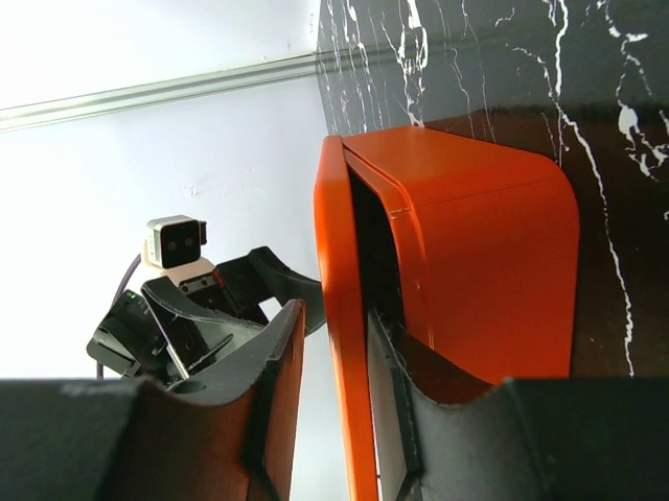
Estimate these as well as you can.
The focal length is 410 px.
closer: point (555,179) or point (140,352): point (555,179)
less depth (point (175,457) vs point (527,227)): point (175,457)
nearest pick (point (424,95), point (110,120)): point (424,95)
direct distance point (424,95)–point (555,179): 13.0 centimetres
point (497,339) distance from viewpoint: 13.9 centimetres
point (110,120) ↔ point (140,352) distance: 57.0 centimetres
